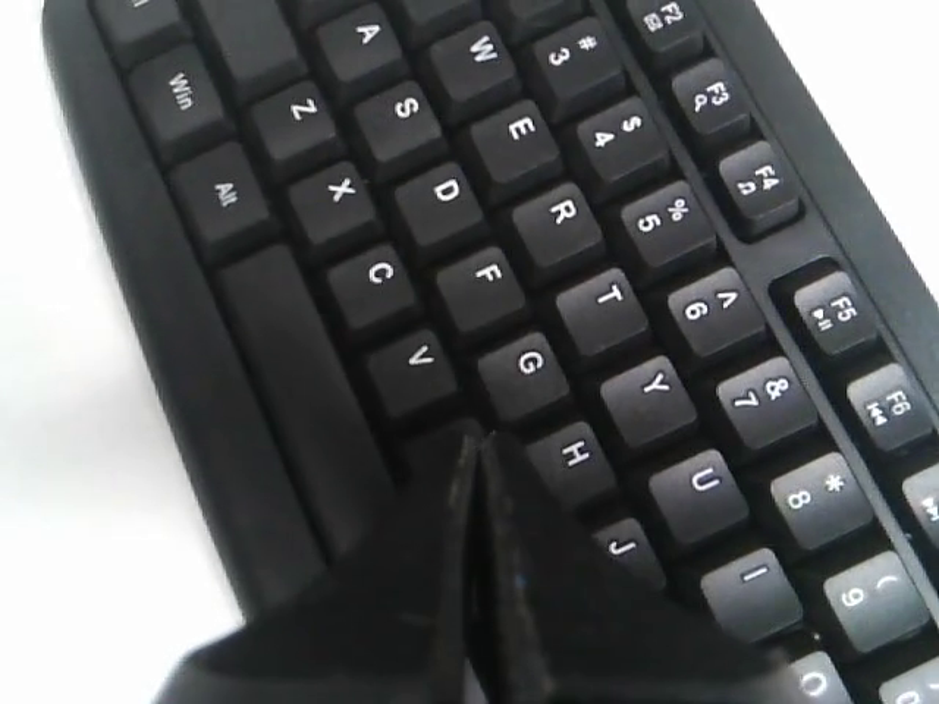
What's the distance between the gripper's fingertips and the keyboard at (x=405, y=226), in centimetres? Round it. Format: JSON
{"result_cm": 6}
